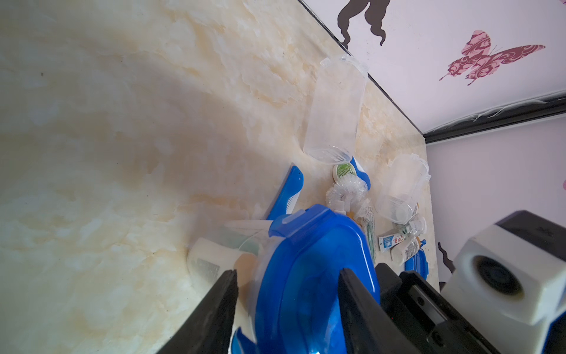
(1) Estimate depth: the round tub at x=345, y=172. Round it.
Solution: About 35 cm.
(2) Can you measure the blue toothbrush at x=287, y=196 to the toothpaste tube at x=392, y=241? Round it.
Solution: About 31 cm.
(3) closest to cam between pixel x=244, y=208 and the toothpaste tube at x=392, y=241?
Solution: Pixel x=244, y=208.
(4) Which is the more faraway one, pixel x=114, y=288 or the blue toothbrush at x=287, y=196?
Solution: The blue toothbrush at x=287, y=196.
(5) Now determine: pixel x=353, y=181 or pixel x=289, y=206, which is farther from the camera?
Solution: Pixel x=353, y=181.
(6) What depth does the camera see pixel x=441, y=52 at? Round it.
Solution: About 49 cm.
